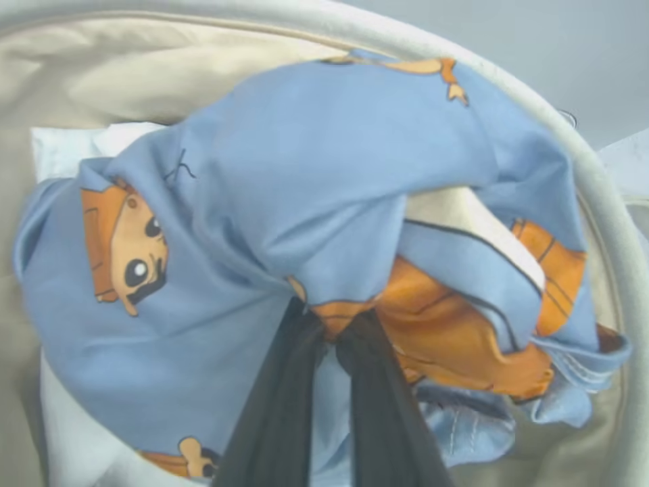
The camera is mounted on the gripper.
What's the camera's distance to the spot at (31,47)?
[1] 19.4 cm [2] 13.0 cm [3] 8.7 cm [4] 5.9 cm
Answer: 2
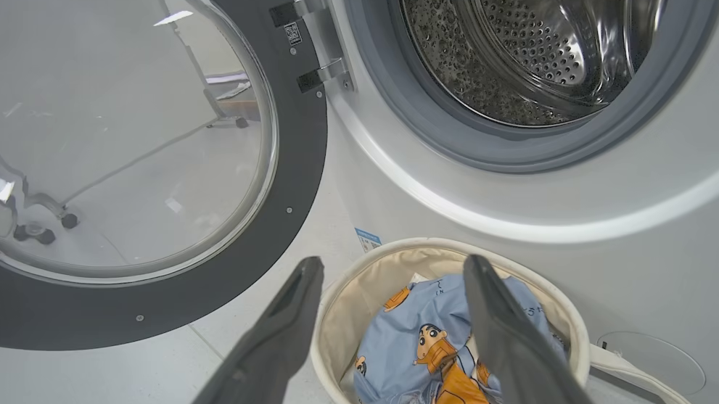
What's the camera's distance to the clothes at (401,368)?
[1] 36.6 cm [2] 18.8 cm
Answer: 1
